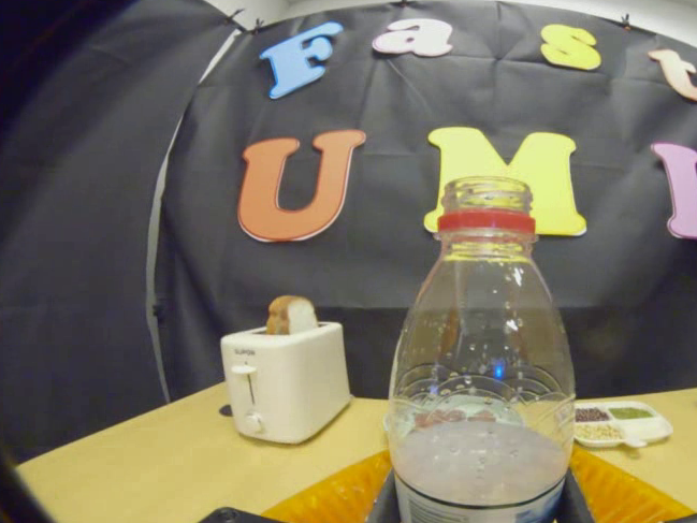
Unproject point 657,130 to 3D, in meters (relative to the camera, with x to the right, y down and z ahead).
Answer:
(0.740, -0.459, 0.603)

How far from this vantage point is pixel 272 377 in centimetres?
42.5

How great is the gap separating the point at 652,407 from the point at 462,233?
1.979 feet

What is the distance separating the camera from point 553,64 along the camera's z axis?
72.2 centimetres

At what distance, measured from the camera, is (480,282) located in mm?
93

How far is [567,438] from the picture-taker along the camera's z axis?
0.077 metres

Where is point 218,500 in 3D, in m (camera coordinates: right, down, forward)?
(-0.174, 0.267, 0.276)

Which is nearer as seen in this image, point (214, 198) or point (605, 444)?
point (605, 444)

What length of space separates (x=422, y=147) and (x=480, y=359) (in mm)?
758

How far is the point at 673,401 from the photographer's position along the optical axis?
372mm

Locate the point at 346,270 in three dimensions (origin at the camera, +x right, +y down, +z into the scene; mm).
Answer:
(-5, 20, 731)

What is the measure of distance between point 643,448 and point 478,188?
454 mm

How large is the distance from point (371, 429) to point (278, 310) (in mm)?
245

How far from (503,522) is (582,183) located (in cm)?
79.2

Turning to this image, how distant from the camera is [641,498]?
5.1 cm

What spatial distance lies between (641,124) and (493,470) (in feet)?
3.306

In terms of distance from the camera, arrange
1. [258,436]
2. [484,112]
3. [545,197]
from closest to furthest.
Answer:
1. [258,436]
2. [545,197]
3. [484,112]

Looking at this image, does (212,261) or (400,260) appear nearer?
(400,260)

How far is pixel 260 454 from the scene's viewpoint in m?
0.399

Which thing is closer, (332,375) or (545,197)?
(332,375)

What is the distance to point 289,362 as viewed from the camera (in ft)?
1.424

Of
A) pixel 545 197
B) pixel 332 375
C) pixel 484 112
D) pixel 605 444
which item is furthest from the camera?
pixel 484 112

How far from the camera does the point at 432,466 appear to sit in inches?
3.19
